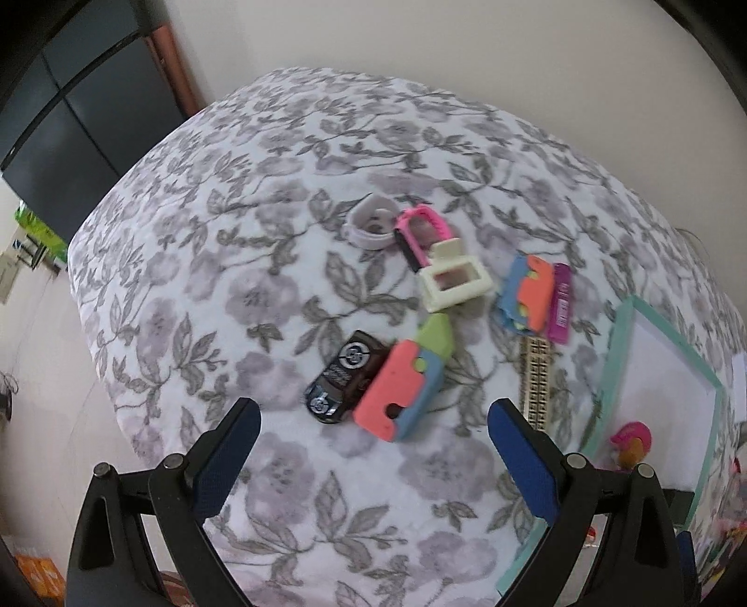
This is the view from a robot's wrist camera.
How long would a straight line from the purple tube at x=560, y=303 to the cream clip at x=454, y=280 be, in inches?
4
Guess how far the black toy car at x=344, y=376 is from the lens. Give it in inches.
7
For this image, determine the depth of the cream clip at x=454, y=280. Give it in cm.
21
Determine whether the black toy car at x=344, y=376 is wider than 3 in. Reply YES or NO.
NO
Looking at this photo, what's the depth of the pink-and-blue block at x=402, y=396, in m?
0.19
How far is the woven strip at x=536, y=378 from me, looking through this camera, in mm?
190
